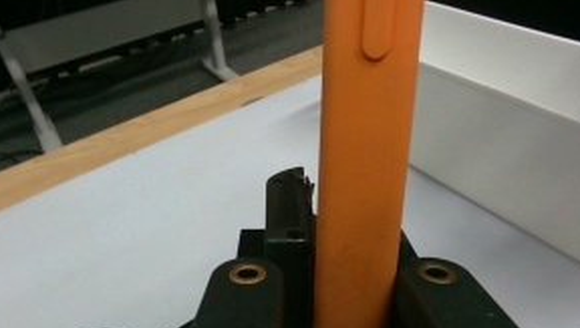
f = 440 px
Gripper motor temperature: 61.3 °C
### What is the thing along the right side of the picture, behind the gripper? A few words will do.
White box or tray wall

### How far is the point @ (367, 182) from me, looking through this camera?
70 millimeters.

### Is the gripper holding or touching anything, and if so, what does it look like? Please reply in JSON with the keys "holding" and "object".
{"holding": true, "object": "long flat orange object"}

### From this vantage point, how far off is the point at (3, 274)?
293 millimeters.

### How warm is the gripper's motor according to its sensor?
The gripper's motor is at 61.3 °C.

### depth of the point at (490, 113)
273 millimeters.

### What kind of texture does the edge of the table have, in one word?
Woodgrain

